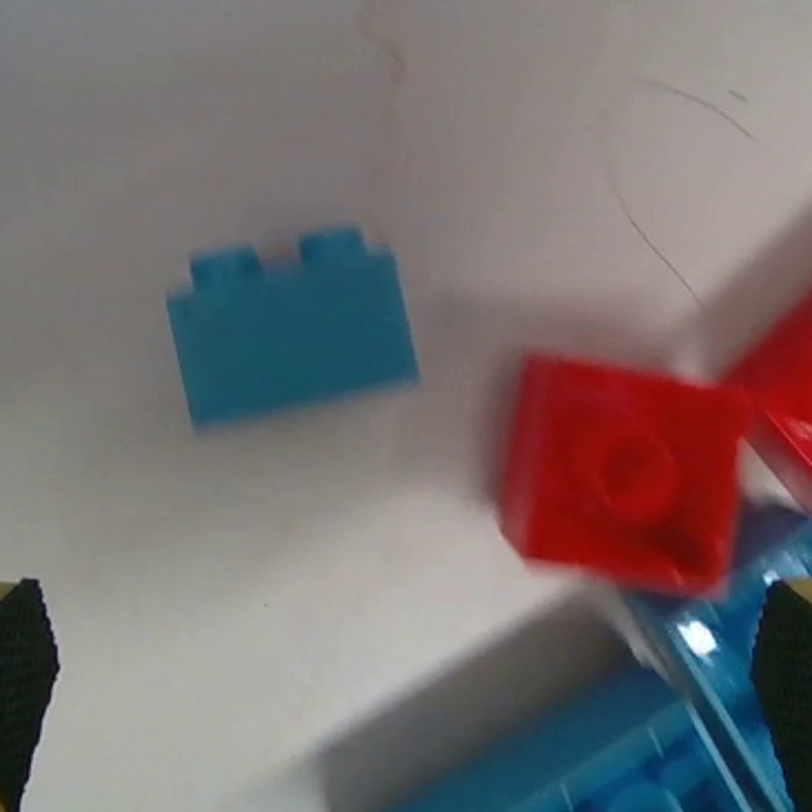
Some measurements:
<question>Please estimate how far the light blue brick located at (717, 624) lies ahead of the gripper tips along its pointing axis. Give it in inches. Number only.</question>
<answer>1.3</answer>
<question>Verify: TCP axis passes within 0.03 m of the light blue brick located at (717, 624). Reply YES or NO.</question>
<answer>NO</answer>
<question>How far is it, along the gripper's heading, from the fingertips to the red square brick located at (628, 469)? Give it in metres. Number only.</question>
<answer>0.041</answer>
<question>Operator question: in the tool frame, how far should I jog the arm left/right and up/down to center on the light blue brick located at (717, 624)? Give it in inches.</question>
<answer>right by 2.0 / down by 1.3</answer>
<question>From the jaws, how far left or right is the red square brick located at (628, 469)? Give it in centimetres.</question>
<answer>right by 3.6</answer>
